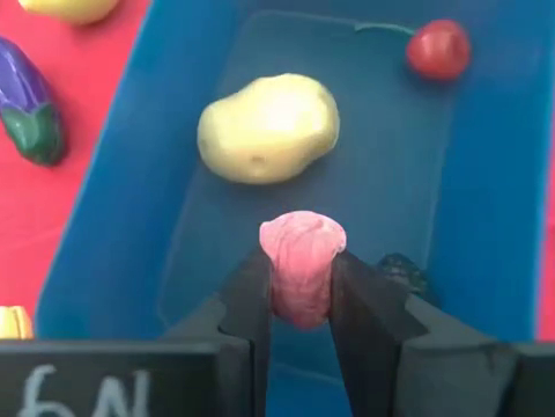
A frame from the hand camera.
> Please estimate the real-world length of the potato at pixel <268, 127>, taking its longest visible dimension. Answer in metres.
0.058 metres
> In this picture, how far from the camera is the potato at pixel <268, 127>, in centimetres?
14.3 centimetres
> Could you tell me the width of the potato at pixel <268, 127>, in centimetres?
4.1 centimetres
